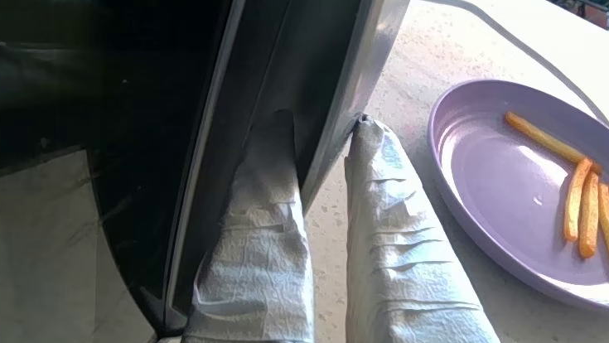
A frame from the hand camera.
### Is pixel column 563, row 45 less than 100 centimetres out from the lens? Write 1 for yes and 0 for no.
1

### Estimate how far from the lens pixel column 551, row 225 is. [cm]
38.3

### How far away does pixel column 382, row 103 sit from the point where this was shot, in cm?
40.9

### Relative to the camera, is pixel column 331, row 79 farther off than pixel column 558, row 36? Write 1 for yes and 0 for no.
0

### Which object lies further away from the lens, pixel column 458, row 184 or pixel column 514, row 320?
pixel column 458, row 184

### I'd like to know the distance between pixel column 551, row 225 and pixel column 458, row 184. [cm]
7.2

